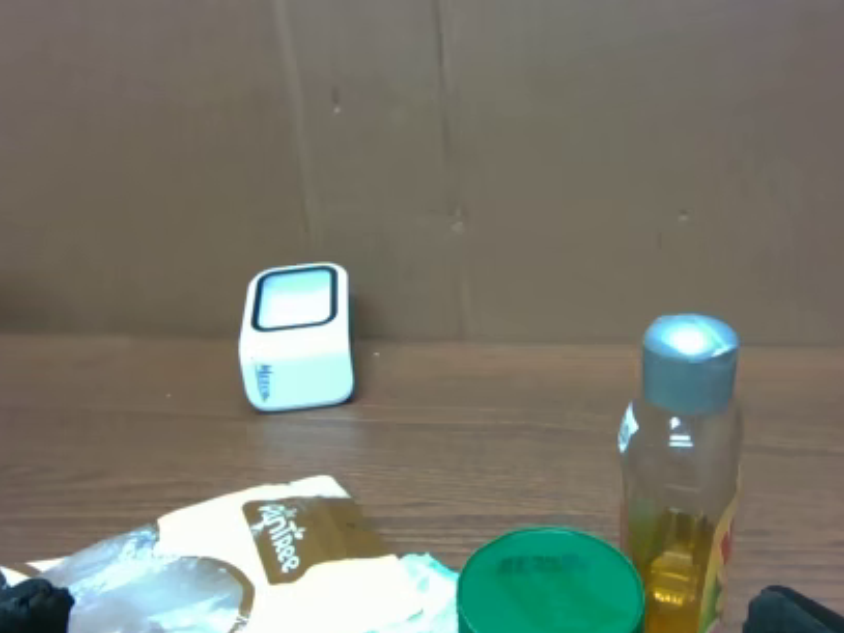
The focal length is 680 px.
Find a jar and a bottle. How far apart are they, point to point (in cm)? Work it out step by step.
Jar: at (550, 600), depth ≈ 22.6 cm
Bottle: at (681, 434), depth ≈ 22.8 cm
Difference across the image ≈ 7.2 cm
Depth difference = 22.8 - 22.6 = 0.2 cm
Total distance = sqrt(difference across the image^2 + depth difference^2) = sqrt(7.2^2 + 0.2^2) = 7.2 cm
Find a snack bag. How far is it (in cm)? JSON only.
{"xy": [229, 590], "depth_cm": 32.3}
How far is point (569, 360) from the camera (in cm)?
60.1
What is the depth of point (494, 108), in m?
0.556
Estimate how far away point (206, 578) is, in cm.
33.0
